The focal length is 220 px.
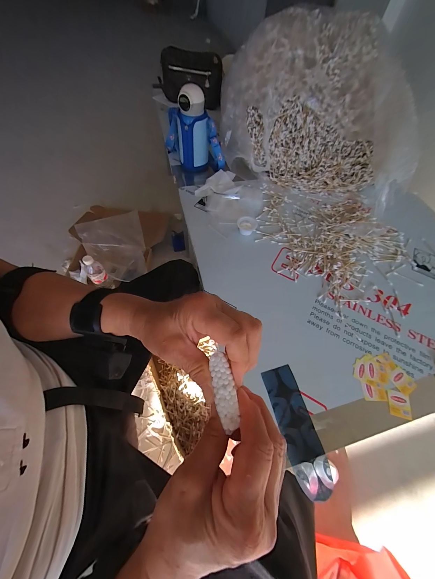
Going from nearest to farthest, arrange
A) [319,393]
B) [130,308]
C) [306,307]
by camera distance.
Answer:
[130,308] → [319,393] → [306,307]

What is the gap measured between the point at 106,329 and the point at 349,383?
43.3 centimetres

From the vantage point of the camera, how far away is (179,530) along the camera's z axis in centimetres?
13.9

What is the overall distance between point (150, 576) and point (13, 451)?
0.393 feet

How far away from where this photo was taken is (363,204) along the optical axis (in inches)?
25.87

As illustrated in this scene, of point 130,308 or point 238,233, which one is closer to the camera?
point 130,308

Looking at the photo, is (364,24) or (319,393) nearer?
(319,393)

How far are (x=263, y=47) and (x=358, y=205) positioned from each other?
0.496m

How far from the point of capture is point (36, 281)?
0.838ft

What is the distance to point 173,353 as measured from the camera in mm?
189

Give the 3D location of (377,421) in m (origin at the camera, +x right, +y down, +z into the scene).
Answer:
(0.284, 0.235, 0.389)

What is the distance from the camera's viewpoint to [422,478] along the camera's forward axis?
696mm

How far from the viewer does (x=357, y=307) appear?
498mm

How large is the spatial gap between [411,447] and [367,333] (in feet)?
2.070

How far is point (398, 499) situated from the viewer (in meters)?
0.674

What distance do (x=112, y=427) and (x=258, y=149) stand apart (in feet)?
2.499

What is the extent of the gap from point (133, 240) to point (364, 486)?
1.251 meters

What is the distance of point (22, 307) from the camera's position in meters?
0.242

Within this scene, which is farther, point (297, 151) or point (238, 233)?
point (297, 151)

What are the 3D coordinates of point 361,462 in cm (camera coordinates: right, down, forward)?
(48.4, 57.9, 73.9)

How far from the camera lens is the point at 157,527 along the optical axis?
0.150 meters

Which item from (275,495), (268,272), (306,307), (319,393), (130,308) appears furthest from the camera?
(268,272)

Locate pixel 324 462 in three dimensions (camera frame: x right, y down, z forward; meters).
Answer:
(0.174, 0.280, 0.358)
